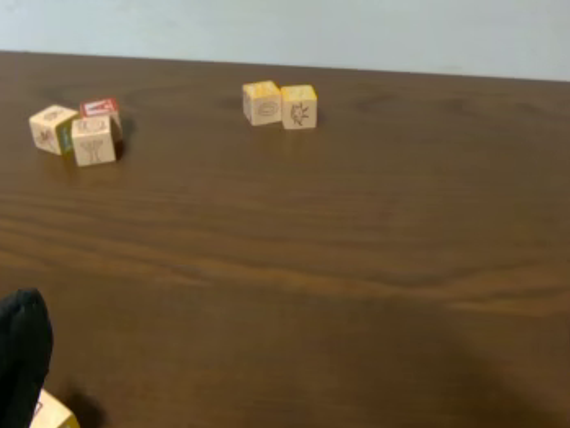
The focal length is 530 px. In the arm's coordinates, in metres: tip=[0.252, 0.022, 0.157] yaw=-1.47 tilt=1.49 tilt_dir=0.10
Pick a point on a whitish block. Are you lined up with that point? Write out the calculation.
Whitish block: pixel (260, 92)
Spot straight below the gripper: below the picture
Error right in the picture ≈ -0.039 m
Error up in the picture ≈ 0.370 m
Picture right, in the arm's axes = (cos(yaw), sin(yaw)) = (cos(-1.47), sin(-1.47)) = (0.101, -0.995)
Picture up, in the arm's axes = (-sin(yaw), cos(yaw)) = (0.995, 0.101)
Move = error right · picture right + error up · picture up = -0.039 · (0.101, -0.995) + 0.370 · (0.995, 0.101) = (0.364, 0.076) m
Goal = tip + move = (0.252, 0.022) + (0.364, 0.076) = (0.616, 0.098) m
Length of the move = √(0.364² + 0.076²) = 0.372 m
Lined up (within 0.02 m)? 0.372 ≥ 0.02, so no
